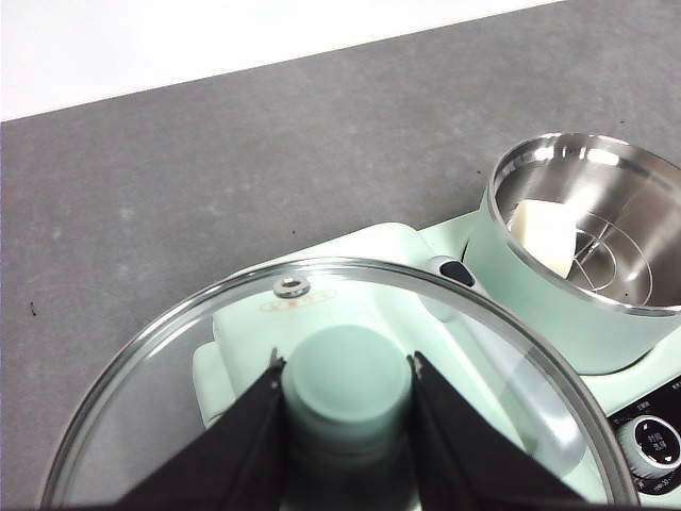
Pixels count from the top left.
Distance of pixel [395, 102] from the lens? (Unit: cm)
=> 61.4 centimeters.
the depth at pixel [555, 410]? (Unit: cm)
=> 25.0 centimeters.
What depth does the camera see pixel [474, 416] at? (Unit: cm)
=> 9.7 centimeters.
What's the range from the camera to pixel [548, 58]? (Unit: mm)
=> 701 millimeters.
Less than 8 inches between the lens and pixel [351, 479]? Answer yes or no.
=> Yes.
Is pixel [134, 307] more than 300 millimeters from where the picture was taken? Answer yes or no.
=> Yes.
